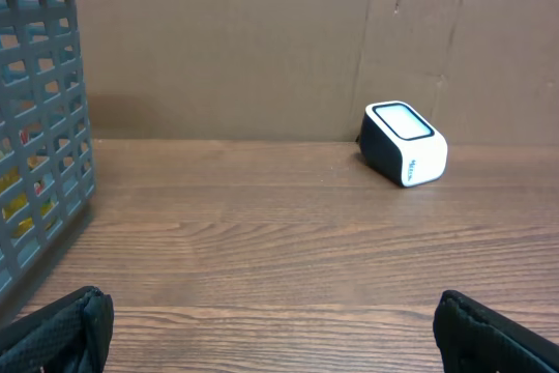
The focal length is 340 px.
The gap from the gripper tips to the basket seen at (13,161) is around 0.24 meters.
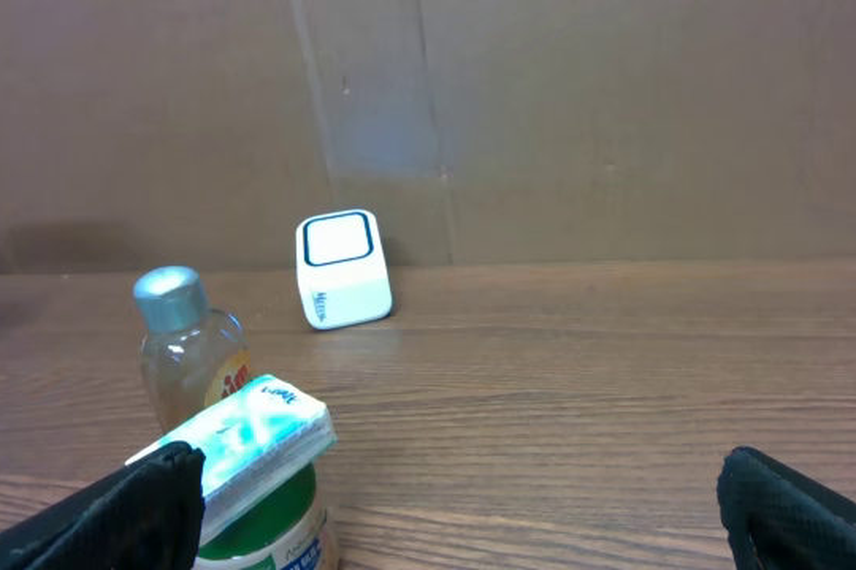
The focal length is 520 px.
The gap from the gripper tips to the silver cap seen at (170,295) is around 0.22 meters.
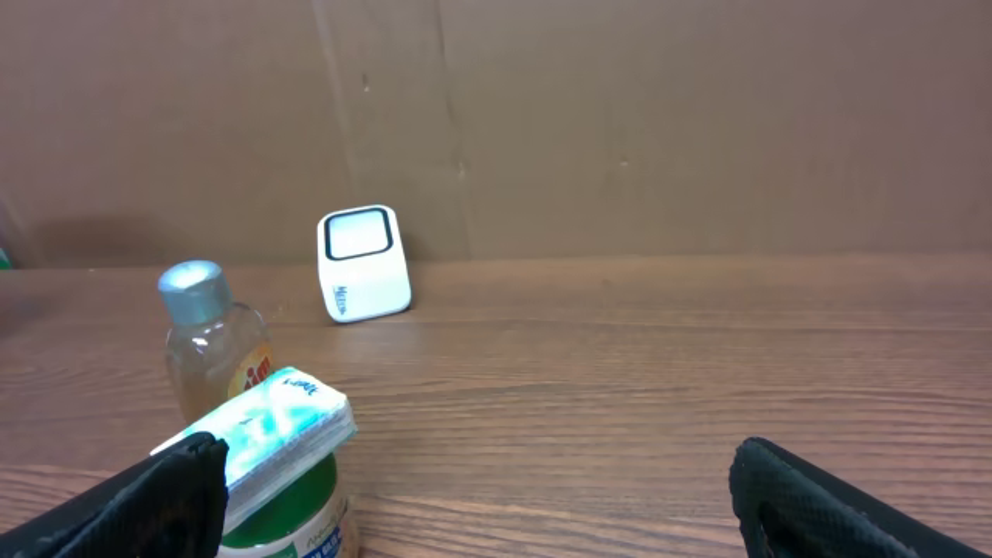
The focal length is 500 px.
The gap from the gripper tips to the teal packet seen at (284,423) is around 0.16 meters.
